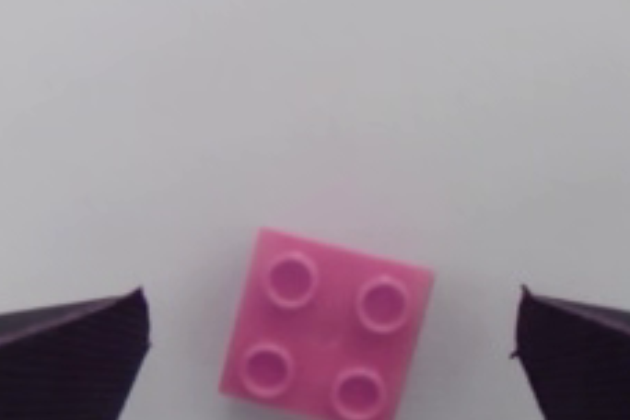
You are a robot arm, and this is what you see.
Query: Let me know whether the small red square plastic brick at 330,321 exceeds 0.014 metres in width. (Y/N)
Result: Y
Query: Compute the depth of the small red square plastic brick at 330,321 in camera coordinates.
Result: 0.105 metres
